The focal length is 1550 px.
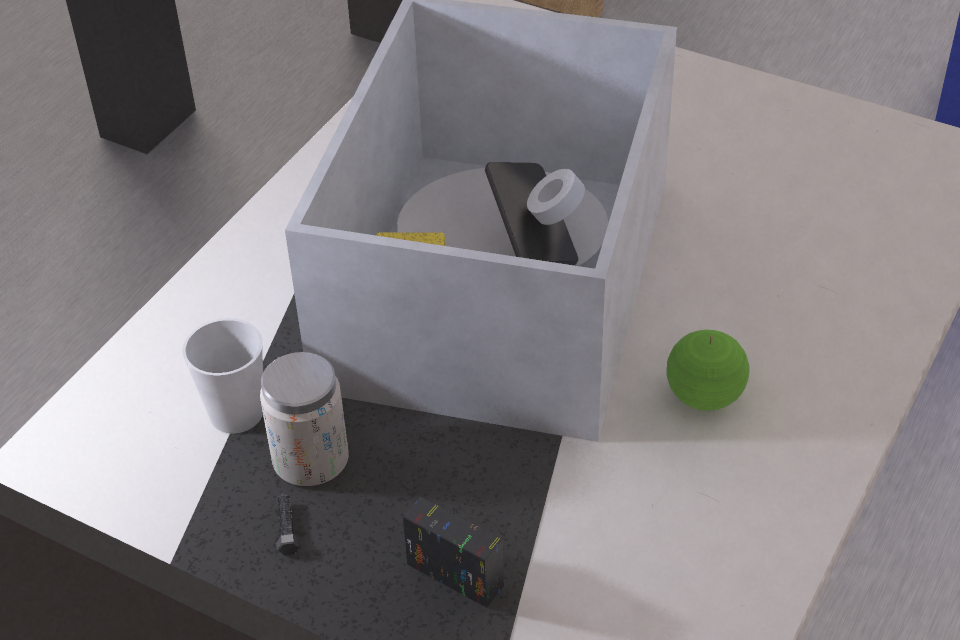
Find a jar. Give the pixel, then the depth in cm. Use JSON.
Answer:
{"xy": [304, 419], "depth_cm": 142.1}

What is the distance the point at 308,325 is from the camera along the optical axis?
151.1cm

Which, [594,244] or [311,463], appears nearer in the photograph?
[311,463]

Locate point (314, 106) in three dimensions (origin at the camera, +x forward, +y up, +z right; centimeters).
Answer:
(329.4, 45.4, -35.2)

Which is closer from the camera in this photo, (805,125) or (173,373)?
(173,373)

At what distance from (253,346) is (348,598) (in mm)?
279

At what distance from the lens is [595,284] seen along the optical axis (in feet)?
4.516

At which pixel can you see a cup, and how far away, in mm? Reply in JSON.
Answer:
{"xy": [231, 389], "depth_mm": 1488}

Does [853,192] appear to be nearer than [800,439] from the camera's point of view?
No

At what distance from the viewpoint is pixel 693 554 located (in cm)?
142.6

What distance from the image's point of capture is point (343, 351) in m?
1.525

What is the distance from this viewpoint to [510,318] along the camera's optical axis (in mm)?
1434

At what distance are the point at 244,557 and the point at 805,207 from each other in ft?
2.497

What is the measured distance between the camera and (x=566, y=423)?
1517mm

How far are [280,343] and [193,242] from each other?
1.415 meters

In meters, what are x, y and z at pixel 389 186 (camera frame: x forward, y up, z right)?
(1.717, 0.148, -0.100)

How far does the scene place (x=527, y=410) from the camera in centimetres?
151.8

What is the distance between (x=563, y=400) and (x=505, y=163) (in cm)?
29.6

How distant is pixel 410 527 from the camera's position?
137.8 cm
